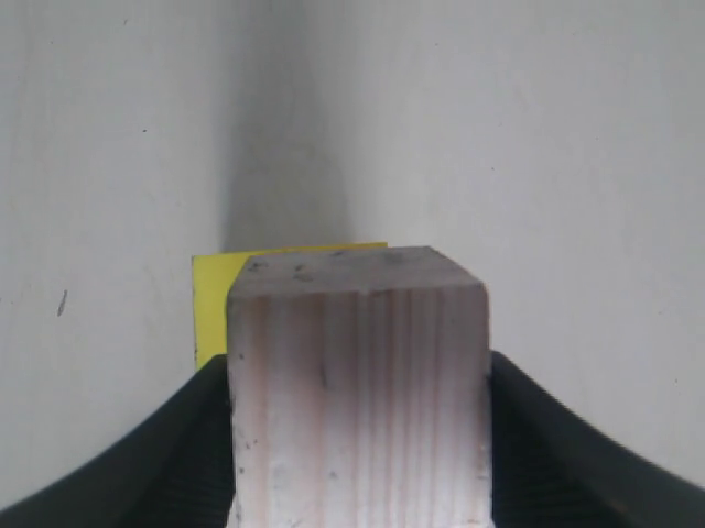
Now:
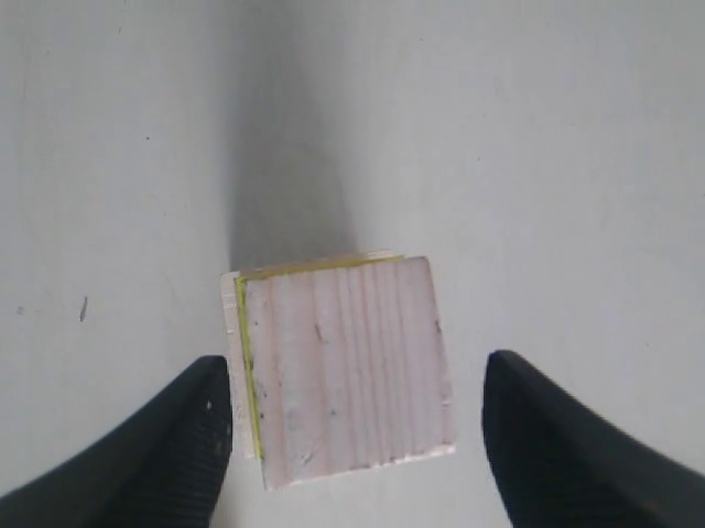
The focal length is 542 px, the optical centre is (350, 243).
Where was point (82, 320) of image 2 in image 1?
[59, 315]
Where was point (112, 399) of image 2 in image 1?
[84, 401]
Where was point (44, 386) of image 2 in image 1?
[14, 382]
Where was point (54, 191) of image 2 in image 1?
[43, 181]
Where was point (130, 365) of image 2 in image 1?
[105, 365]
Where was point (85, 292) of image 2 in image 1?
[65, 285]
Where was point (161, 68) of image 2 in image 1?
[162, 63]
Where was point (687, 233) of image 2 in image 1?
out of view
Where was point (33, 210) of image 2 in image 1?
[21, 199]
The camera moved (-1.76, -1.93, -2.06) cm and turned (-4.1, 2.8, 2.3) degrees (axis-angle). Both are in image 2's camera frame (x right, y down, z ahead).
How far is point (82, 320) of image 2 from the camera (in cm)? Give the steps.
Same point in image 1: (59, 315)
Lens distortion: small
Without the rotation = (59, 315) rotated by (4.1, -2.8, -2.3) degrees = (29, 290)
Parallax in x = 29 - 82 = -53 px
Pixels from centre = 29 - 350 = -321 px
Depth = (focal length * move right - pixels from centre * move ahead) / parallax = (542 * (-1.76) - (-321) * (-2.06)) / (-53) = (-953.92 - 661.26) / (-53) = -1615.18 / (-53) = 30.5 cm
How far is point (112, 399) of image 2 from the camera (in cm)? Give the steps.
Same point in image 1: (84, 401)
Lens distortion: small
Without the rotation = (84, 401) rotated by (4.1, -2.8, -2.3) degrees = (62, 374)
Parallax in x = 62 - 112 = -50 px
Pixels from centre = 62 - 350 = -288 px
Depth = (focal length * move right - pixels from centre * move ahead) / parallax = (542 * (-1.76) - (-288) * (-2.06)) / (-50) = (-953.92 - 593.28) / (-50) = -1547.2 / (-50) = 30.9 cm
